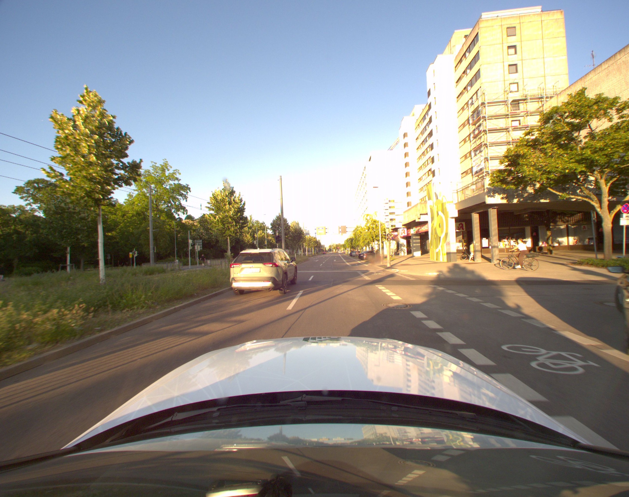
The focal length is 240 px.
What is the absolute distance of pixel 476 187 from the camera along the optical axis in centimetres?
1870

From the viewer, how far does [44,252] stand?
129ft

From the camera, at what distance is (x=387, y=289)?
28.5 ft

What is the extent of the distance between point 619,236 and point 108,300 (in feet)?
131

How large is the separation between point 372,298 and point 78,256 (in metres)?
51.5

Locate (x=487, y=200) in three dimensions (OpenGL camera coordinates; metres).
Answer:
(12.13, 3.32, -16.97)

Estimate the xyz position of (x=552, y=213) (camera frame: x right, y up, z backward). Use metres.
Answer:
(26.85, 3.77, -27.08)

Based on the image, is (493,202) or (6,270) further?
(6,270)

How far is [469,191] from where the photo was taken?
64.6ft

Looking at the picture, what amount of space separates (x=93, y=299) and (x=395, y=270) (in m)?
16.8

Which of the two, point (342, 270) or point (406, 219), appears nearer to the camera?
point (342, 270)

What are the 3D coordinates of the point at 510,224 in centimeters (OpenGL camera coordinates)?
(2236, 258, -2743)

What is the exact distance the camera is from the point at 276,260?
8022 millimetres

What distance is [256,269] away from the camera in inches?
297

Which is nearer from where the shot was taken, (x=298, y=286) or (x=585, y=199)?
(x=298, y=286)

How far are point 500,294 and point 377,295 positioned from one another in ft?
11.9

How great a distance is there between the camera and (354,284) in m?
10.5

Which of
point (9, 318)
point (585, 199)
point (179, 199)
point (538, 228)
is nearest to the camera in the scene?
point (9, 318)

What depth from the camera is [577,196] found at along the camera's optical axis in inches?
530

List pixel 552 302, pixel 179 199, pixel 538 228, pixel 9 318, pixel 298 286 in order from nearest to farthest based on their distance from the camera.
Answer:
1. pixel 9 318
2. pixel 552 302
3. pixel 298 286
4. pixel 538 228
5. pixel 179 199

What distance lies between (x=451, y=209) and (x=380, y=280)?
14130mm

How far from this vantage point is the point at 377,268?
2012cm

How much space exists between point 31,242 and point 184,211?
22896 millimetres
